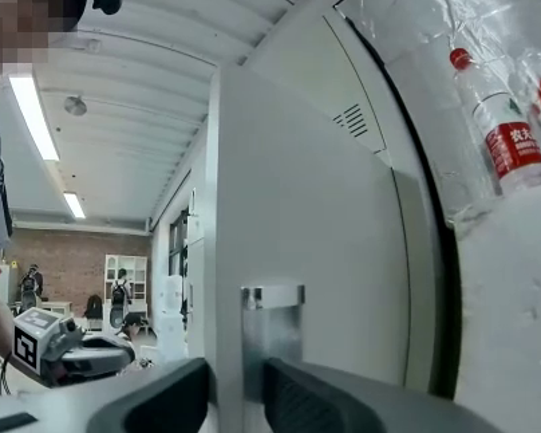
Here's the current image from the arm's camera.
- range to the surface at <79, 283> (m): 3.17
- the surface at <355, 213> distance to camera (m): 0.16
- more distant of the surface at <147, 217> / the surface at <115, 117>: surface at <147, 217>
